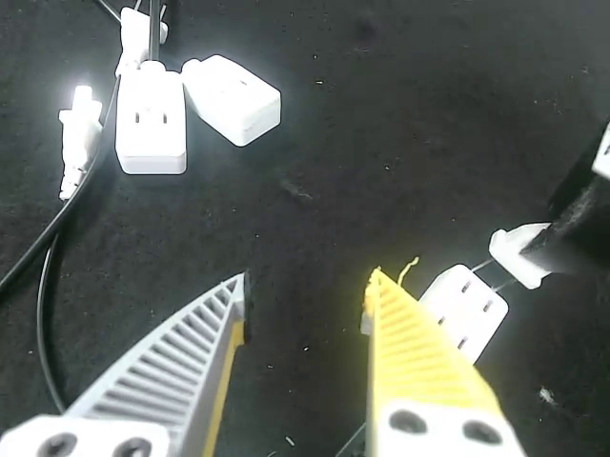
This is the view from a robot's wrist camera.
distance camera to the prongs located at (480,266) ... 22 cm
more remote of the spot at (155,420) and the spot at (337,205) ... The spot at (337,205)
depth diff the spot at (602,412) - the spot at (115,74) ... -5 cm
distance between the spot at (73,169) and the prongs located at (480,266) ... 20 cm
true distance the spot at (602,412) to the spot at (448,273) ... 9 cm
